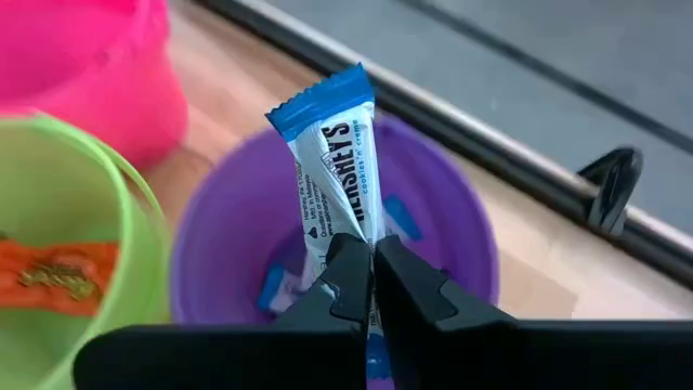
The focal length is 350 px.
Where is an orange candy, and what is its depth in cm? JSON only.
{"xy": [54, 276], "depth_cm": 22.6}
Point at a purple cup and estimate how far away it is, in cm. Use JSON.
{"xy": [242, 221], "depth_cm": 20.9}
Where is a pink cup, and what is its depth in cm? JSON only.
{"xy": [88, 72], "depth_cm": 19.1}
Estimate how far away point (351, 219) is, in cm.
10.5
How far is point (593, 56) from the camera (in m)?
1.470
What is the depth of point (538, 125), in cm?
133.1
